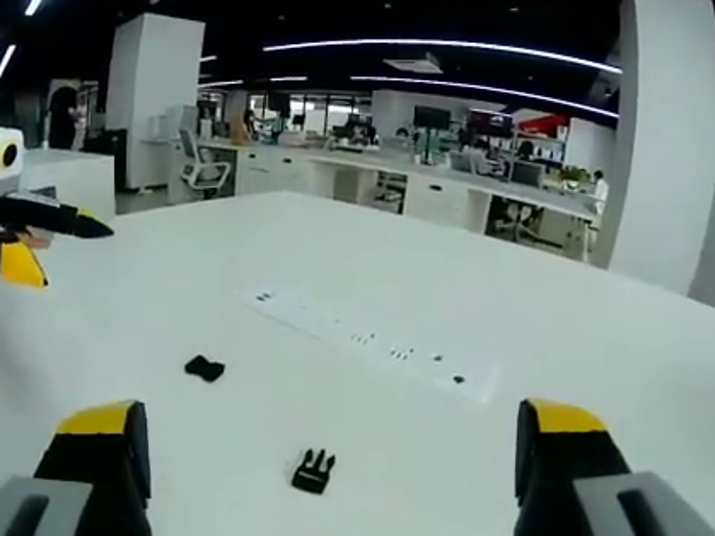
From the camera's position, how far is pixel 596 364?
327 millimetres

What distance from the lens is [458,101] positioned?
4921mm

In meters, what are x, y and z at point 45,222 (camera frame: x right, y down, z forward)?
(-0.309, -0.041, 0.257)

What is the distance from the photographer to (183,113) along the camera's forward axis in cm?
327.8

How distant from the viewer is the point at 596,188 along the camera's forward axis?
12.039ft

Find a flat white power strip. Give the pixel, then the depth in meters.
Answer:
(369, 333), 0.354 meters

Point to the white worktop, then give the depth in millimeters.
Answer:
[606, 408], 256 millimeters

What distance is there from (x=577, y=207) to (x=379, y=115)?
3.30 metres

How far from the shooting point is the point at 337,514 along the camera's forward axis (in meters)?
0.16

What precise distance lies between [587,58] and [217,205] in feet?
14.73

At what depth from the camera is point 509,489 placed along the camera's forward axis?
0.18 metres

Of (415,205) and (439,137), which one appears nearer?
(415,205)

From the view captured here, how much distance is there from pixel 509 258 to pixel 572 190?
12.599 feet

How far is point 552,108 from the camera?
4.58m

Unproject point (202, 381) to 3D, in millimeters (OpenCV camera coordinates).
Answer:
(-117, 89, 249)

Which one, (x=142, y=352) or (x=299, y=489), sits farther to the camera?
(x=142, y=352)

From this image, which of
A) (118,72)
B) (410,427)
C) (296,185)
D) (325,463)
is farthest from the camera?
(118,72)

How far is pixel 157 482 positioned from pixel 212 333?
0.557 feet

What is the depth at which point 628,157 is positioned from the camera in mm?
1636
